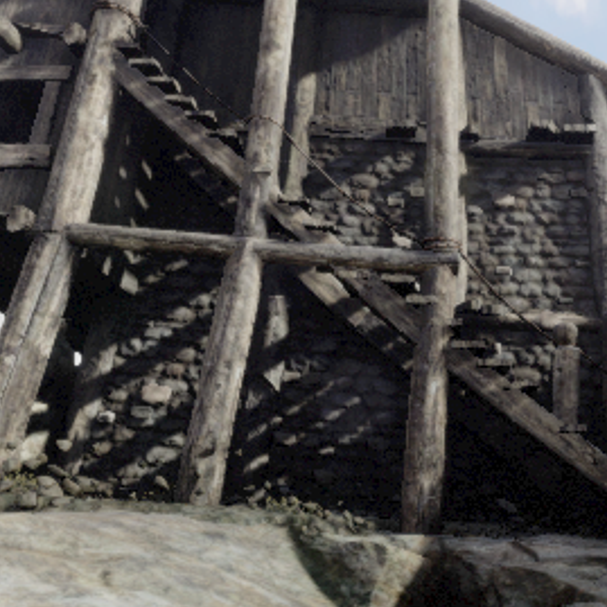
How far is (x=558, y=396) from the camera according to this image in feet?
25.4

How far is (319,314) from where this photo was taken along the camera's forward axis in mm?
10737

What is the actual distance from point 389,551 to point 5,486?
3.46 metres

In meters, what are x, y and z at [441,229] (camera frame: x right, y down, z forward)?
(1.68, -0.92, 8.48)

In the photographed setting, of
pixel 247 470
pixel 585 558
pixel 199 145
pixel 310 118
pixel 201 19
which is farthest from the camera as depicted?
pixel 201 19

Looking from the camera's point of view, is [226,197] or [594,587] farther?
[226,197]

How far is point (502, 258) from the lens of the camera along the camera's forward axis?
1062cm

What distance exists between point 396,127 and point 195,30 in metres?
4.07

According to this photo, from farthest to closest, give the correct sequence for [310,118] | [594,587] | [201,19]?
[201,19]
[310,118]
[594,587]

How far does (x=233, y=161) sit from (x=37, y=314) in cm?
289

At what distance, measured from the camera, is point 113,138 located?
10259 mm

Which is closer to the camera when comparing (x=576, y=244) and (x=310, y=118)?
(x=576, y=244)

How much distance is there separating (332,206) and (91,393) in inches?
173

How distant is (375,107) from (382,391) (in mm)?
4715

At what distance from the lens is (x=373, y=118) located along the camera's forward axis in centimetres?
1157

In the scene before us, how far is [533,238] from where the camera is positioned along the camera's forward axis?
10.7 m

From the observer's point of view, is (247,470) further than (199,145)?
Yes

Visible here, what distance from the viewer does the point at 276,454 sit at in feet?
33.4

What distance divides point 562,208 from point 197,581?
316 inches

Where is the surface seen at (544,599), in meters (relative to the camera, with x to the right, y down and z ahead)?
(1.87, 2.26, 5.43)

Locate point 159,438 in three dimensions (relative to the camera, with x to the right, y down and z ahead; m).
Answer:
(-1.91, 1.83, 10.48)

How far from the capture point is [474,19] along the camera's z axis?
11.9 m

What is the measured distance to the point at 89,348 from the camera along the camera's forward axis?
10967 mm
